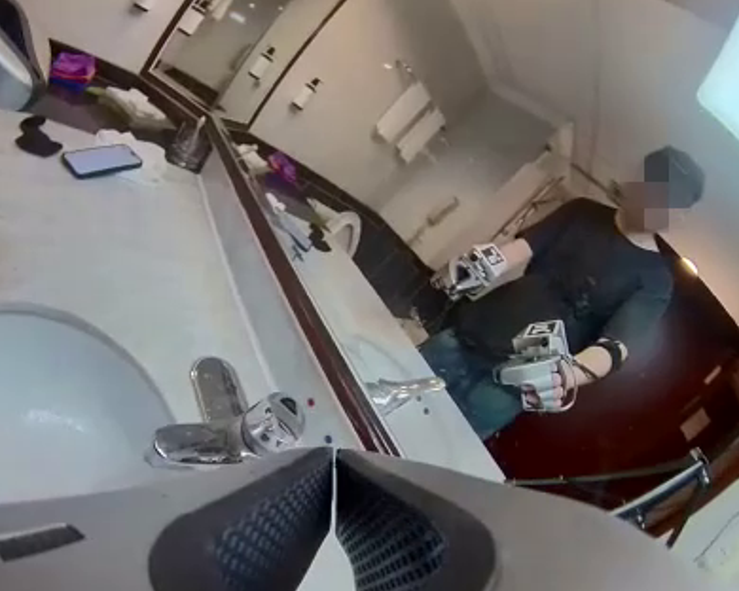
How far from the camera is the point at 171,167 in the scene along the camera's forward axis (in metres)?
0.628

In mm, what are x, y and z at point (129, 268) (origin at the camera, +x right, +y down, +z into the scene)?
(-356, -43, 342)

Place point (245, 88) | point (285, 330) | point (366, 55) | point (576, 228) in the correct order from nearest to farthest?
point (285, 330)
point (576, 228)
point (245, 88)
point (366, 55)

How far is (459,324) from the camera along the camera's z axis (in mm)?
948

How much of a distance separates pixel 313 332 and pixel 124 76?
3.904ft

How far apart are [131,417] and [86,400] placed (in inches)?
2.09

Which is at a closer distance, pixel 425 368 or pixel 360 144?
pixel 425 368

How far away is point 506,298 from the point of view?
868mm

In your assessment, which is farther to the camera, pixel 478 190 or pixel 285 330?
pixel 478 190

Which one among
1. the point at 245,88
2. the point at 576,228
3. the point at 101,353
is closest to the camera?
the point at 101,353

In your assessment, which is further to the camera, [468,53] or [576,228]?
[468,53]

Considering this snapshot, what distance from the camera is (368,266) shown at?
2.066m

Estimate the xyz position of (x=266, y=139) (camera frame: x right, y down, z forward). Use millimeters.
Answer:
(-495, -780, 1257)

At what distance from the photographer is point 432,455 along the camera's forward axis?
558mm

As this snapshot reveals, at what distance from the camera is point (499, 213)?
6.002 ft

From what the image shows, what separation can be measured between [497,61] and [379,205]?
124.8 centimetres

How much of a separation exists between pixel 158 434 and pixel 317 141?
155.0 centimetres

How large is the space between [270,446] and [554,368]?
45.2cm

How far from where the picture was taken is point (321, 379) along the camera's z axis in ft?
1.136

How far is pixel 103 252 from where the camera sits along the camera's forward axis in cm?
31.8

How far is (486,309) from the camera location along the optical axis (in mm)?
899

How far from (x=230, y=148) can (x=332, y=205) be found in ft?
3.775

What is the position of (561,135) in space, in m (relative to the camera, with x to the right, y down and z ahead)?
(1.195, -0.970, 1.481)
